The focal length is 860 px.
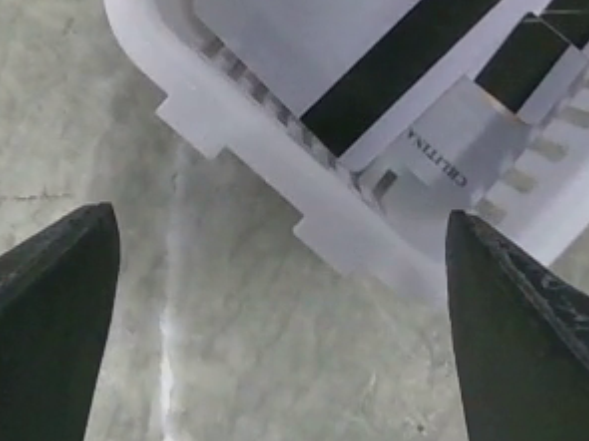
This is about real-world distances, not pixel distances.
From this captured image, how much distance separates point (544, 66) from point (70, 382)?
0.409ft

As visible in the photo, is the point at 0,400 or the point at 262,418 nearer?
the point at 0,400

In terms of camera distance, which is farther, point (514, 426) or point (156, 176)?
point (156, 176)

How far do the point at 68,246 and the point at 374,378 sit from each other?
0.12m

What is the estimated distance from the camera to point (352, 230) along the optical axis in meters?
0.18

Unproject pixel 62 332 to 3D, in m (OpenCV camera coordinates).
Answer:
(-0.031, 0.015, 0.120)

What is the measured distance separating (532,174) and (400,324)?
0.05 meters

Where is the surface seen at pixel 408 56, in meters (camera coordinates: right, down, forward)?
(0.026, -0.037, 0.191)

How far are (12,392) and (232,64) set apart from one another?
0.346 feet

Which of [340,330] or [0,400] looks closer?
[0,400]

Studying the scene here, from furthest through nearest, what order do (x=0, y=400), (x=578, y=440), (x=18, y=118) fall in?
(x=18, y=118)
(x=0, y=400)
(x=578, y=440)

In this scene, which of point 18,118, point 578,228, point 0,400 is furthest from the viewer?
point 18,118

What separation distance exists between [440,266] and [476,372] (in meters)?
0.06

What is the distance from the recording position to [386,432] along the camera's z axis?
0.22 metres

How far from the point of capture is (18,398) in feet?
0.34

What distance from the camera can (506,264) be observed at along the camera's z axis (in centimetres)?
11.5

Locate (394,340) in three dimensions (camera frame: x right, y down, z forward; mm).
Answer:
(25, 29, 217)

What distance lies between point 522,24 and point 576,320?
111 millimetres

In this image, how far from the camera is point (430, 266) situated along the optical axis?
181 mm

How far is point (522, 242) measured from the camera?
174 millimetres

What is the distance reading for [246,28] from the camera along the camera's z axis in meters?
0.19

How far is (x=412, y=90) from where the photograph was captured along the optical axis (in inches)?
7.58

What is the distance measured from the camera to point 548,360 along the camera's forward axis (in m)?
0.09
